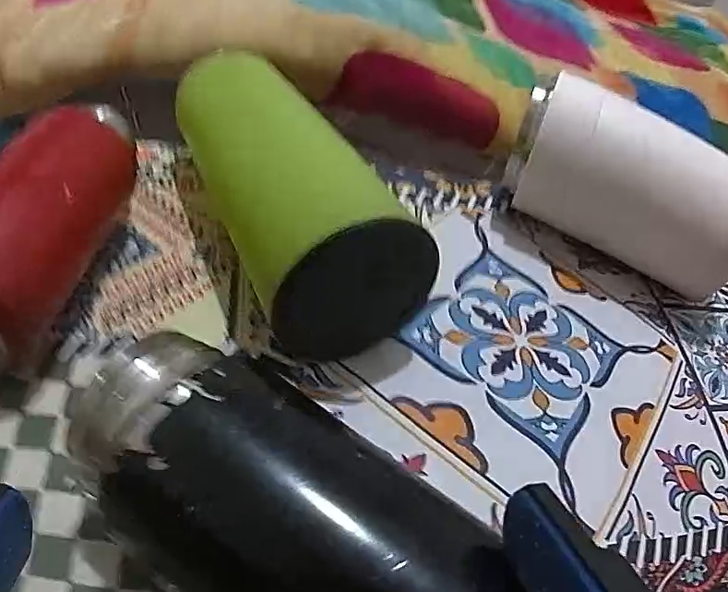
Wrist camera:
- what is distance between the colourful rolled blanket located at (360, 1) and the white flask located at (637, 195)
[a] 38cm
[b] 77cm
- [a]
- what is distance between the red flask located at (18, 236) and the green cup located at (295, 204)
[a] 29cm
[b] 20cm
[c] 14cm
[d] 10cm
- [d]
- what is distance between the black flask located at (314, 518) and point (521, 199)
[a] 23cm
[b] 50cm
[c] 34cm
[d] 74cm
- [a]
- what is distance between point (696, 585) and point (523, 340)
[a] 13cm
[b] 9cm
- [a]
